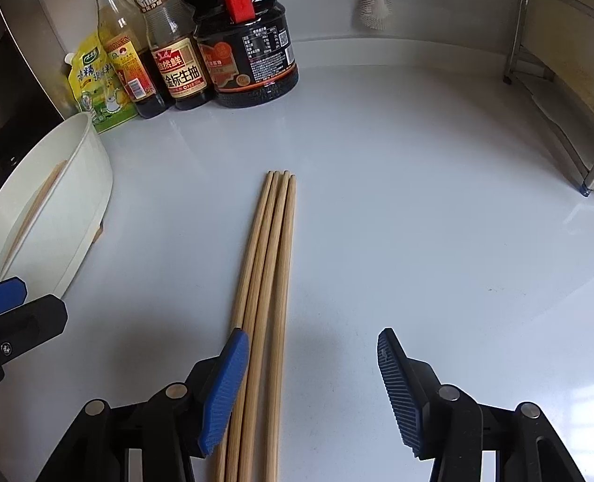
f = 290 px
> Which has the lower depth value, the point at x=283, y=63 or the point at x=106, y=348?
point at x=106, y=348
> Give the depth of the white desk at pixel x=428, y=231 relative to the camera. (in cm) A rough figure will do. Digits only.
17
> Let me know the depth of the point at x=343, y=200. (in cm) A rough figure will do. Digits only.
20
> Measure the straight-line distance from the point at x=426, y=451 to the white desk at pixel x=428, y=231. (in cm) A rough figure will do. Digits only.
14
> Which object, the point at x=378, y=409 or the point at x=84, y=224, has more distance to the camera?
point at x=84, y=224
